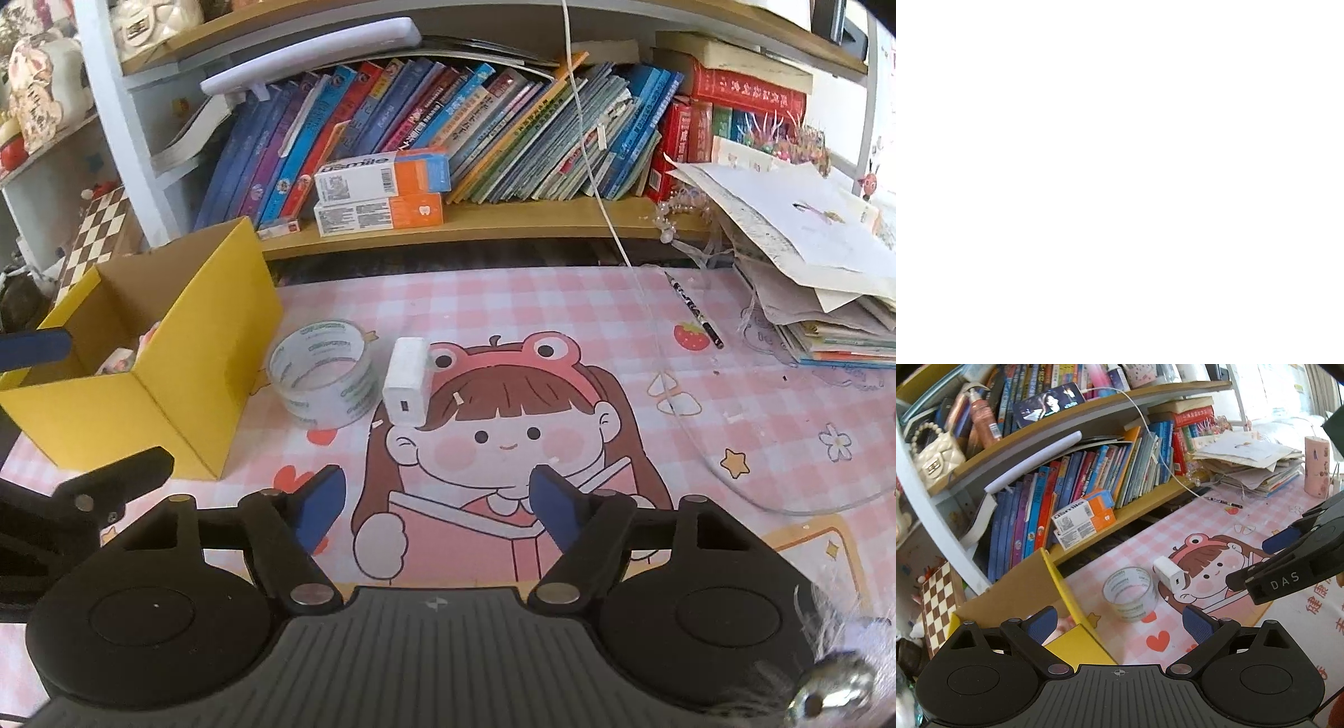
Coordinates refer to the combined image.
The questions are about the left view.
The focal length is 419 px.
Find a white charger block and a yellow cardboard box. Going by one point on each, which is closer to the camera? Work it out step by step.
White charger block: pixel (404, 381), depth ≈ 28.6 cm
Yellow cardboard box: pixel (185, 359), depth ≈ 25.9 cm
Comparison: 25.9 < 28.6
Answer: yellow cardboard box
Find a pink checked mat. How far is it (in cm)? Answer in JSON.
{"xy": [560, 314], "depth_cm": 38.4}
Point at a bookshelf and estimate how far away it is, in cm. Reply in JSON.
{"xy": [449, 224], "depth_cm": 45.5}
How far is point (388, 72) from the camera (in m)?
0.380
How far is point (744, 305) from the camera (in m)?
0.366
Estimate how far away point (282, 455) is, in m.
0.301
